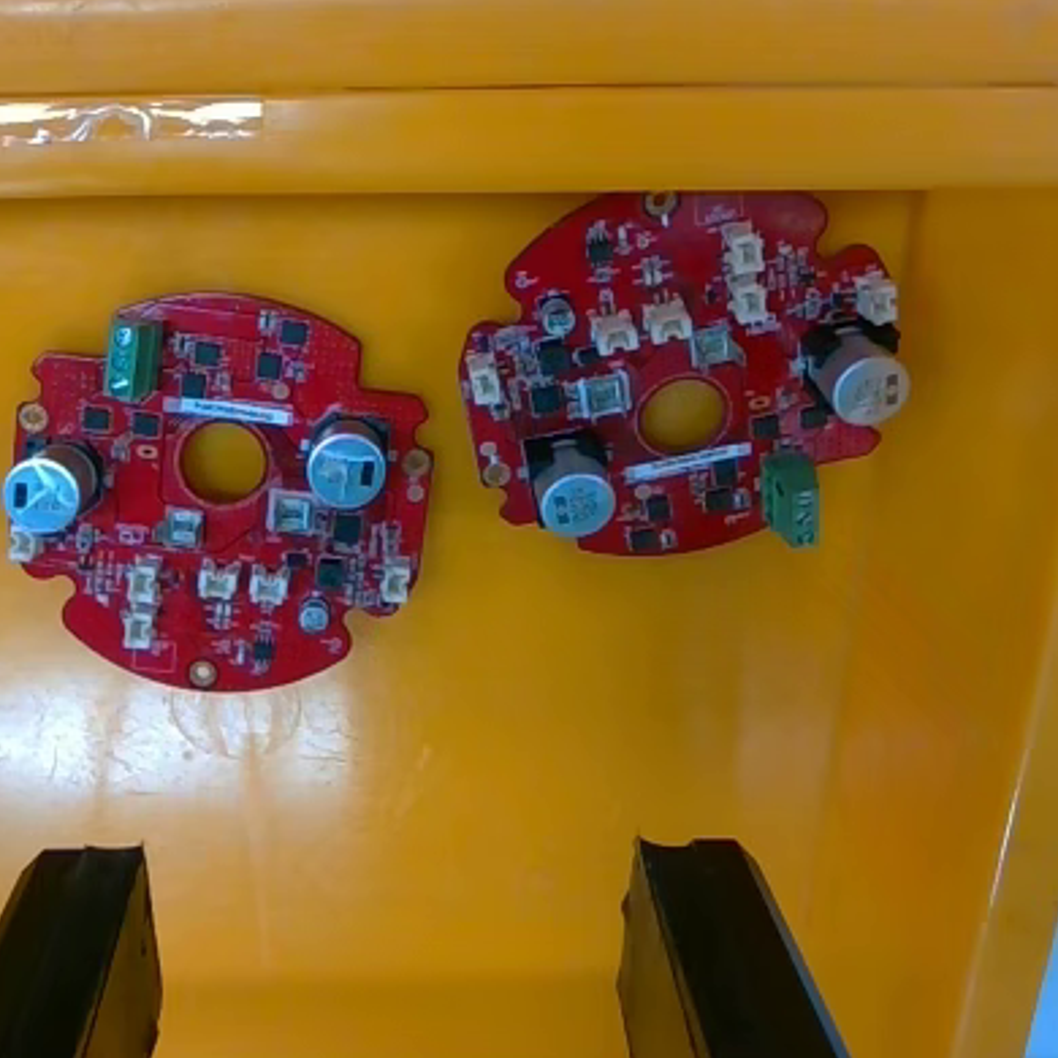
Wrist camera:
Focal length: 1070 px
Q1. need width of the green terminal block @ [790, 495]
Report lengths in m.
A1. 0.011 m.

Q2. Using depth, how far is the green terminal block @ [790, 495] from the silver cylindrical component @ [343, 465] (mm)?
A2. 98 mm.

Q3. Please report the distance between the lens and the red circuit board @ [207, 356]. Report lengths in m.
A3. 0.231 m.

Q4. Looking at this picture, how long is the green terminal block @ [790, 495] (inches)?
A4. 0.8 in.

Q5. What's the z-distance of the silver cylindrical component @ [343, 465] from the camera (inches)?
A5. 8.6 in.

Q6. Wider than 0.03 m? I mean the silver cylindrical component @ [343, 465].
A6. No.

